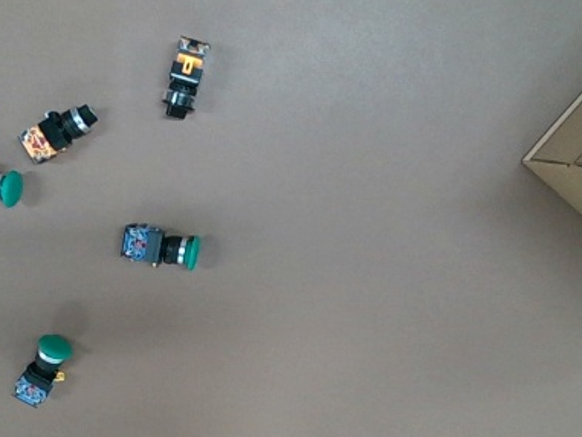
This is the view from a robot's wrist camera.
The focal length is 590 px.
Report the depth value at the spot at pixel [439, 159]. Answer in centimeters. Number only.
64.1
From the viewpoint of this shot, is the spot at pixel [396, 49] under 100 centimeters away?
yes
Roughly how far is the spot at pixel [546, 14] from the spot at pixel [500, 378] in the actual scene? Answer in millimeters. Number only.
389
